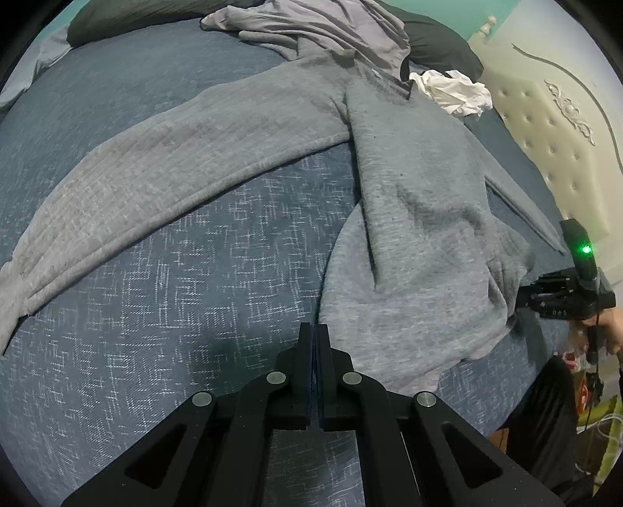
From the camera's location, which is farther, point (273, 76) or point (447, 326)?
point (273, 76)

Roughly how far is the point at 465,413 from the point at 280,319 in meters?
0.232

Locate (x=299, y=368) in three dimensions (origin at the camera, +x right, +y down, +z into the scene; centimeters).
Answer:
(-0.5, 3.9, 8.4)

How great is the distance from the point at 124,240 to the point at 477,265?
35.7 centimetres

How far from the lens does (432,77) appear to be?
1.382 ft

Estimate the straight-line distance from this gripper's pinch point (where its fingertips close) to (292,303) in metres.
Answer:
0.062

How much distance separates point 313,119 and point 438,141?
247 mm

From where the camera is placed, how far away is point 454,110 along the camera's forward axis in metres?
0.442

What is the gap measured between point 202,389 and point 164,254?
0.108 m

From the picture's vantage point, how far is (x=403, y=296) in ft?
0.656

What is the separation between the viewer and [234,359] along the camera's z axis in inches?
6.23

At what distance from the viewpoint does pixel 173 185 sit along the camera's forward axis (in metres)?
0.180

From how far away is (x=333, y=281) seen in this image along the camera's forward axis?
19.3 cm

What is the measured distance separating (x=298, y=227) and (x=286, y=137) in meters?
0.110

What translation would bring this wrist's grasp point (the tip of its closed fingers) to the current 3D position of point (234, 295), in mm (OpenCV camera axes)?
(-60, -12, 47)

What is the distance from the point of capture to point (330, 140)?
0.859 ft

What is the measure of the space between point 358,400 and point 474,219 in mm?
291

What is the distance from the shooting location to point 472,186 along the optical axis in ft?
1.120

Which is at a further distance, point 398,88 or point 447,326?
point 398,88

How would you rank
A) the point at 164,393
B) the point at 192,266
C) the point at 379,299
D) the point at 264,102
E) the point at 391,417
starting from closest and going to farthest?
the point at 391,417, the point at 164,393, the point at 192,266, the point at 379,299, the point at 264,102

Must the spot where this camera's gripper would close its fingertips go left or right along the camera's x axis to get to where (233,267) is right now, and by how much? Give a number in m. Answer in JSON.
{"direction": "left", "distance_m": 0.063}

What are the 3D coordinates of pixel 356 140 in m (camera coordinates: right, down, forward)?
(0.052, -0.146, 0.251)

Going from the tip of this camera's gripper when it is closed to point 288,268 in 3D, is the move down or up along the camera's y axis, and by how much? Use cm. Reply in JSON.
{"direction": "up", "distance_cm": 3.2}

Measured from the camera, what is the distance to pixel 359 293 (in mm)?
194

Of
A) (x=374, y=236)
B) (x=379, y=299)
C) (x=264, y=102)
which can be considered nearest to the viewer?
(x=379, y=299)

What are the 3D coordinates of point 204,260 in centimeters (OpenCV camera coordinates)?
(-8.6, -0.4, 17.8)

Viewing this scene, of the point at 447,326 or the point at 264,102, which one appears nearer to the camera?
the point at 447,326
